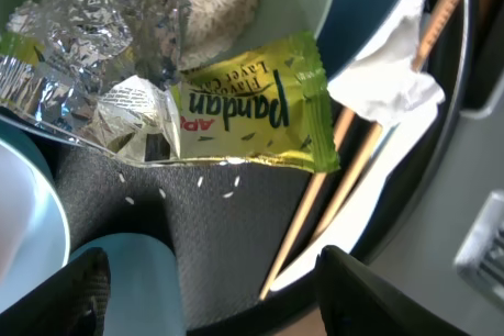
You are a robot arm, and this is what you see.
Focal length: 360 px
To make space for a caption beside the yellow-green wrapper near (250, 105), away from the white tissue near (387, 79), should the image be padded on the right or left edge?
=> left
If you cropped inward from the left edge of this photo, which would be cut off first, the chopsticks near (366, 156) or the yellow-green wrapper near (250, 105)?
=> the yellow-green wrapper
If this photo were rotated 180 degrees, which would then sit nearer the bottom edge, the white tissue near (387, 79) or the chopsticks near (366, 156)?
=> the white tissue
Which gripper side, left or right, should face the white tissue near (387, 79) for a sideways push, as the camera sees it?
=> right
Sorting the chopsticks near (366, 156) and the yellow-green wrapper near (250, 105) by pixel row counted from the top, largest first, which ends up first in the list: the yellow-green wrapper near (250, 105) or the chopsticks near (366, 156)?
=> the chopsticks
